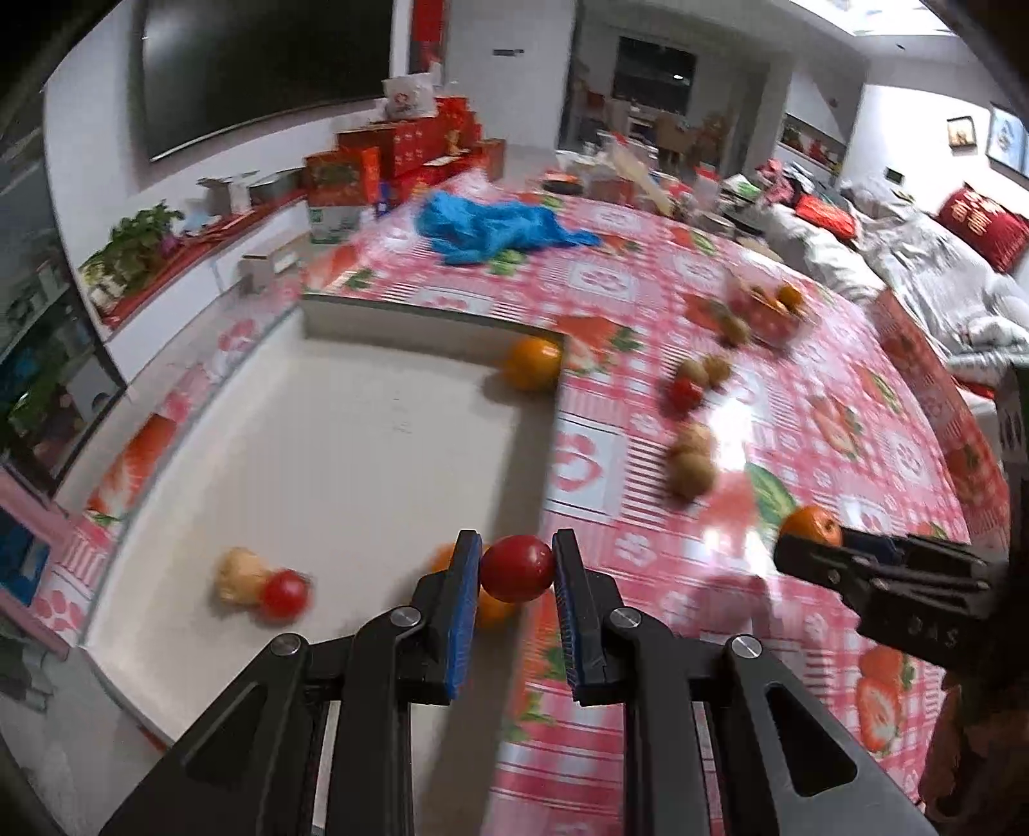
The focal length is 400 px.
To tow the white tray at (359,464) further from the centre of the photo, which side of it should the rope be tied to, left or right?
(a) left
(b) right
(a)
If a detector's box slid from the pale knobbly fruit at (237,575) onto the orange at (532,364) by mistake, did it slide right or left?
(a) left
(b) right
(b)
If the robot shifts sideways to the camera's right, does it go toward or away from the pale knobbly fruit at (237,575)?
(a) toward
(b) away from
(b)
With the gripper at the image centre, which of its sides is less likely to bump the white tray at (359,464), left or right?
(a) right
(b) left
(a)
